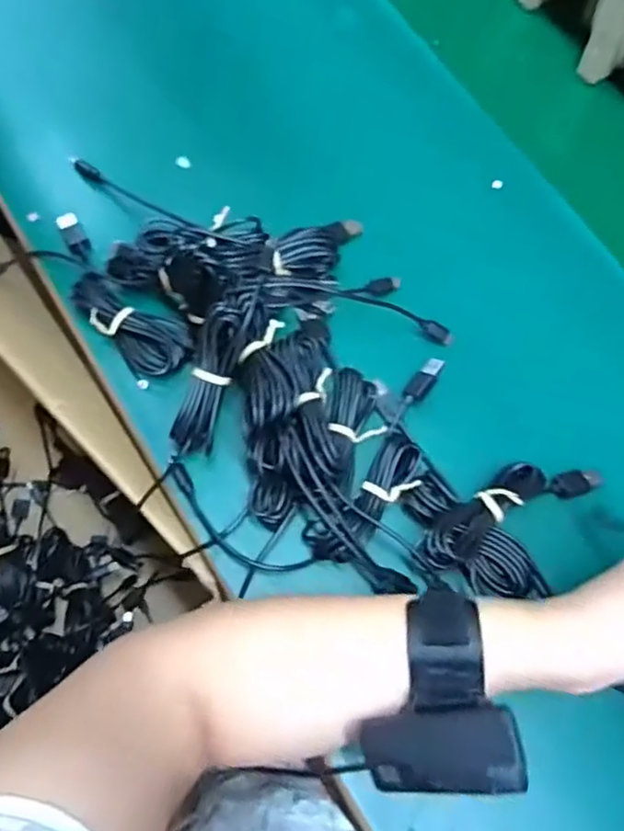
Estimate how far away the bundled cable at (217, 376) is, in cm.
39.0
